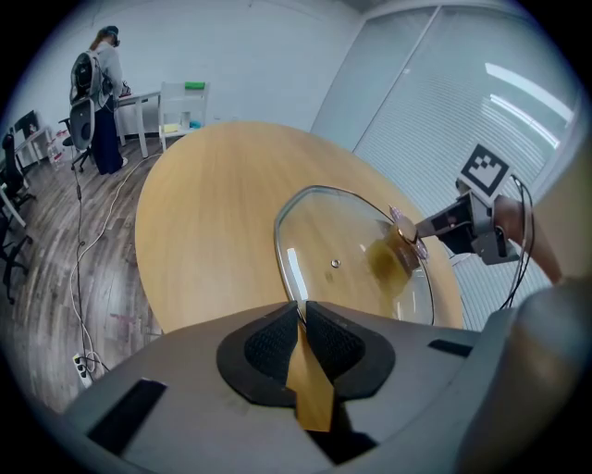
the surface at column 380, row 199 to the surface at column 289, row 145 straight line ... 12.5 in
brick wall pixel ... Not in view
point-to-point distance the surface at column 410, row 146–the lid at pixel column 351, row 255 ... 36.5 in
